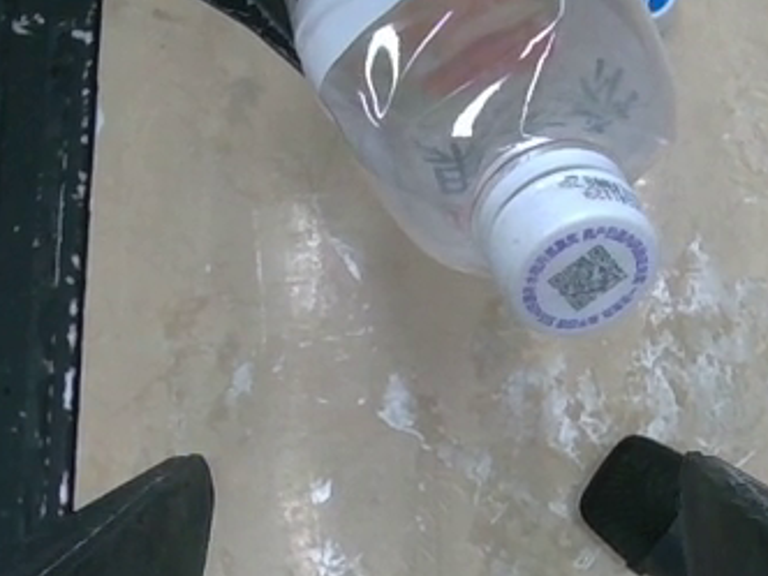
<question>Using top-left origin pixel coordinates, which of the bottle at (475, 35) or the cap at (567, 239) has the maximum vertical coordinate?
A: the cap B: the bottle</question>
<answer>A</answer>
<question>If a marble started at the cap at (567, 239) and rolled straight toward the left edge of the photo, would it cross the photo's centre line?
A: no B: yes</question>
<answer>B</answer>
